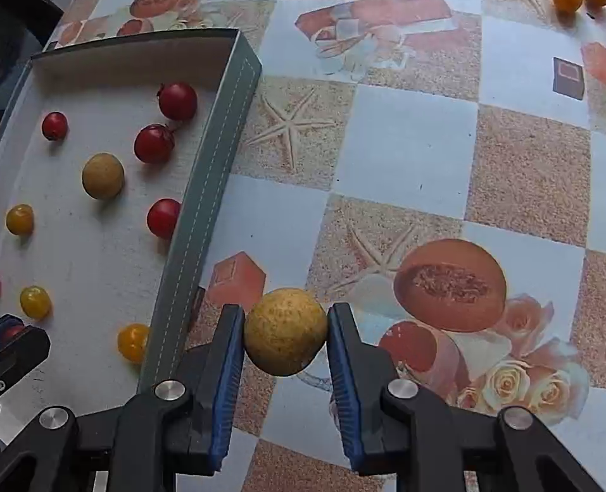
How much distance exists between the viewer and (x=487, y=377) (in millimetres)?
156

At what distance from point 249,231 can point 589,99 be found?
8.02 inches

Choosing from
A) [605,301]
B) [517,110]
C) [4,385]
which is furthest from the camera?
[517,110]

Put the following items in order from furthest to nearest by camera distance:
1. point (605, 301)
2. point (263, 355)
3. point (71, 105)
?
point (71, 105) → point (605, 301) → point (263, 355)

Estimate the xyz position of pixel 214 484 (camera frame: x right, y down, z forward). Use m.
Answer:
(-0.046, 0.130, 0.179)

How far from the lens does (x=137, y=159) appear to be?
0.222 meters

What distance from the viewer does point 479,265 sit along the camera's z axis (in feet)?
0.546

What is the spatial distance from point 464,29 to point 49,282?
31.0cm

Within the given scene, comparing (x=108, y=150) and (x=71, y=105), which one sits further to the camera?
(x=71, y=105)

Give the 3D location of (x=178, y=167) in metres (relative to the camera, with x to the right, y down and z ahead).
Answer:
(-0.072, -0.045, 0.214)

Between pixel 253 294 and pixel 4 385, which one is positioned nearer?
pixel 4 385

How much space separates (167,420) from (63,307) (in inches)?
7.79

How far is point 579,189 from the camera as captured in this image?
6.19 inches

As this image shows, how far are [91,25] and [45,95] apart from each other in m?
0.078

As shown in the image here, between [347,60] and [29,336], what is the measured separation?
0.731 feet

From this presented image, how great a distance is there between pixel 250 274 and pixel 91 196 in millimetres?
111

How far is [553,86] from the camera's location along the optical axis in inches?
6.60

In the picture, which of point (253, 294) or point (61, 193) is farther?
point (61, 193)

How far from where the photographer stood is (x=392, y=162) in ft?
0.607

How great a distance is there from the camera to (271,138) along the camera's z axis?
20.5 centimetres

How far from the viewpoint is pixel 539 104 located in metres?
0.169

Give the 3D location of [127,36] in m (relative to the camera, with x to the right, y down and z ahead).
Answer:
(-0.113, -0.135, 0.207)

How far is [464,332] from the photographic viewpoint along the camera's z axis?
0.163 metres
